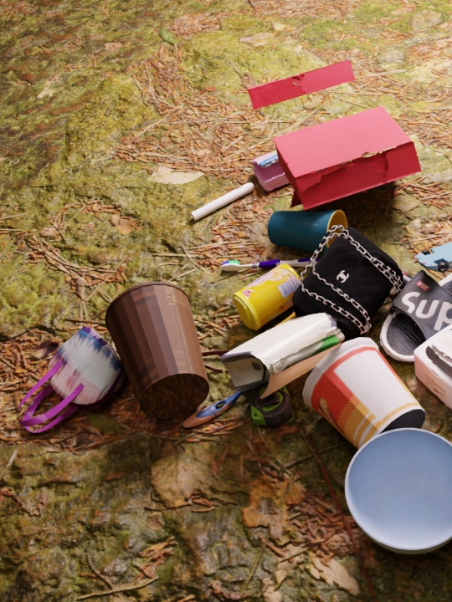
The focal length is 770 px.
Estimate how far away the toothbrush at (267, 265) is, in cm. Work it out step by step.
Edges: (220, 266), (313, 263)
Actual span across the line of sight ~ 15.6 cm
Span in pixels = sqrt((313 - 220)**2 + (266 - 263)**2) = 93 px
Distance = focal length * actual span / span in pixels = 770 * 15.6 / 93 = 129.2 cm
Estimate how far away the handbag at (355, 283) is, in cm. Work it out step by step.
Edges: (360, 232), (298, 316)
Actual span across the line of sight ~ 15.5 cm
Span in pixels = sqrt((360 - 298)**2 + (316 - 232)**2) = 104 px
Distance = focal length * actual span / span in pixels = 770 * 15.5 / 104 = 114.8 cm
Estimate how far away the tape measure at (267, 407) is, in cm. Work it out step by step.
Edges: (249, 407), (292, 407)
Actual span across the line of sight ~ 6.0 cm
Span in pixels = 292 - 249 = 43 px
Distance = focal length * actual span / span in pixels = 770 * 6.0 / 43 = 107.4 cm
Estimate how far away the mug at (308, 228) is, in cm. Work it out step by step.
Edges: (267, 228), (347, 227)
Actual span across the line of sight ~ 13.6 cm
Span in pixels = sqrt((347 - 267)**2 + (228 - 227)**2) = 80 px
Distance = focal length * actual span / span in pixels = 770 * 13.6 / 80 = 130.9 cm
